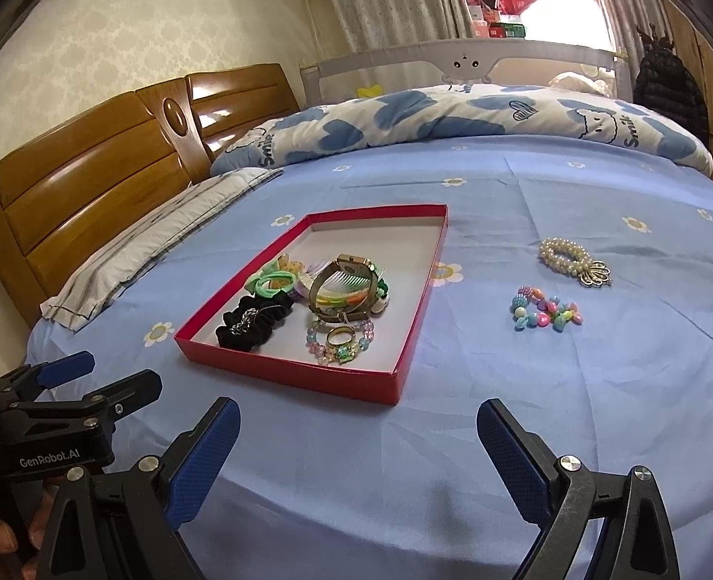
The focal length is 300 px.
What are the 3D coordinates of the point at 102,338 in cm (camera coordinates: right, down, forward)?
(-39.4, 6.4, 33.8)

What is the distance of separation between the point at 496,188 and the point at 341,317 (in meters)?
0.377

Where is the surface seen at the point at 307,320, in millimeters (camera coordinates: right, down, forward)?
(-44, 27, 266)

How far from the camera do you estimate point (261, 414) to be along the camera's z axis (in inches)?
7.29

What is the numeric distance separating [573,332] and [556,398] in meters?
0.069

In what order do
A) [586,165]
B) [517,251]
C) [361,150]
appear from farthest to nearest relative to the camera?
[361,150] > [586,165] > [517,251]

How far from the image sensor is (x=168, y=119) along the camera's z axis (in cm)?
89.1

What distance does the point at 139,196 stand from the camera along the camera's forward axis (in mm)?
826

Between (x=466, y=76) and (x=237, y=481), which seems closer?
(x=237, y=481)

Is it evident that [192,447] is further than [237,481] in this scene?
No

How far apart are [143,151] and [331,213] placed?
0.926 m

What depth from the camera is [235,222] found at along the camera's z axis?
0.606m

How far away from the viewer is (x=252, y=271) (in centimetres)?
34.4

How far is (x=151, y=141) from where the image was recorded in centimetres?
84.4

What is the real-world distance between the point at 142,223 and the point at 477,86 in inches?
48.45

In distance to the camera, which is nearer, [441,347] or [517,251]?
[441,347]

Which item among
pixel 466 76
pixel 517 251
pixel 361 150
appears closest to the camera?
pixel 517 251

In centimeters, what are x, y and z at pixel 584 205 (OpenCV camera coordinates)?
(34.8, -13.8, 35.3)

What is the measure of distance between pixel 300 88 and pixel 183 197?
4.171 feet

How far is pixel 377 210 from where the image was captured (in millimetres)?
413

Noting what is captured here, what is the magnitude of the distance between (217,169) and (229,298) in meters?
0.884

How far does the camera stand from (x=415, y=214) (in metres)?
0.394

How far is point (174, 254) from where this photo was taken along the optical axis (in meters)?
0.555
